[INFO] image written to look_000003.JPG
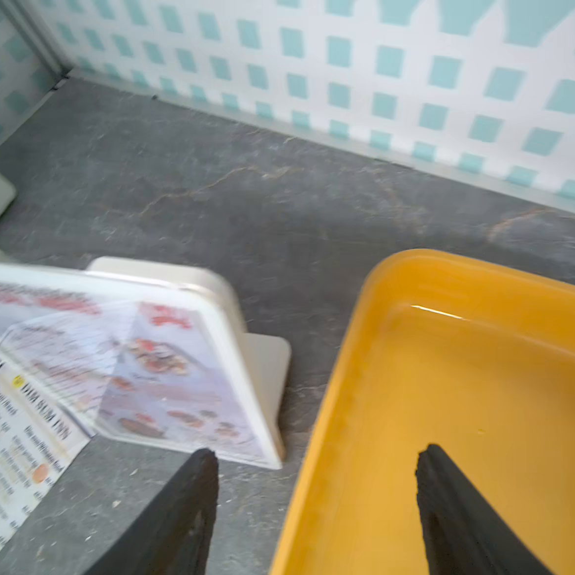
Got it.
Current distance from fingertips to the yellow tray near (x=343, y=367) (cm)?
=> 15.2
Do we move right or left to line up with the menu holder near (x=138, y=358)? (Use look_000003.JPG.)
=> left
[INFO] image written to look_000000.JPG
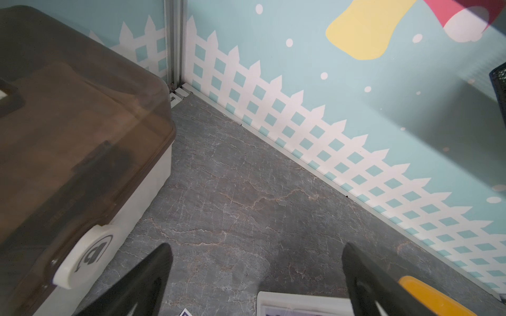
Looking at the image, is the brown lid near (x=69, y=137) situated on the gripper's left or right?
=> left
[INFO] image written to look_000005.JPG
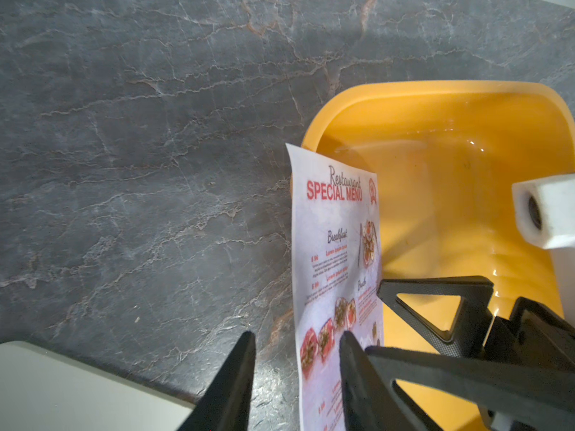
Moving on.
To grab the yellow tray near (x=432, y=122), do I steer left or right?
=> right
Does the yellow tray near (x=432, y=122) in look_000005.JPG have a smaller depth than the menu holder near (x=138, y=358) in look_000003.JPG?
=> nope
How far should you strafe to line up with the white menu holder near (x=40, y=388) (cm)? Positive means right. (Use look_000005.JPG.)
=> -15.6
